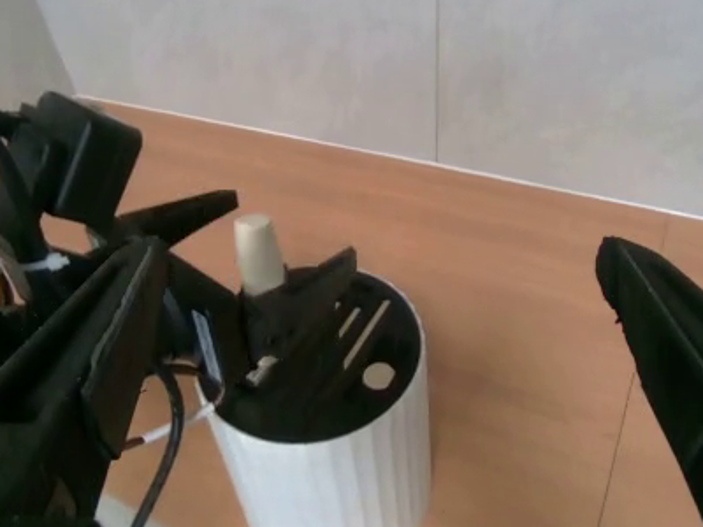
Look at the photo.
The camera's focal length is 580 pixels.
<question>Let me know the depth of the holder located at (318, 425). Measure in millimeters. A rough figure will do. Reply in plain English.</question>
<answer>The estimated depth of the holder located at (318, 425) from the camera is 335 millimeters.</answer>
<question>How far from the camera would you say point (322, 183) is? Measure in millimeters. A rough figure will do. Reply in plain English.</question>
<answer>Looking through the camera, point (322, 183) is about 855 millimeters away.</answer>
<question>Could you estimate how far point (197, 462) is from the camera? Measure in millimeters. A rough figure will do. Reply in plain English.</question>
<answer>The range from the camera to point (197, 462) is 531 millimeters.</answer>
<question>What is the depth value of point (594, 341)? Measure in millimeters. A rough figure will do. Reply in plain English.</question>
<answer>Point (594, 341) sits 598 millimeters from the camera.</answer>
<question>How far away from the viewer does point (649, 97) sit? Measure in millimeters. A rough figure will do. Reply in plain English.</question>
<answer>Point (649, 97) has a depth from the camera of 651 millimeters.</answer>
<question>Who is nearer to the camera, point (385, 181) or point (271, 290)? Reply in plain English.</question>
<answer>Measured from the camera, the closer of point (385, 181) and point (271, 290) is point (271, 290).</answer>
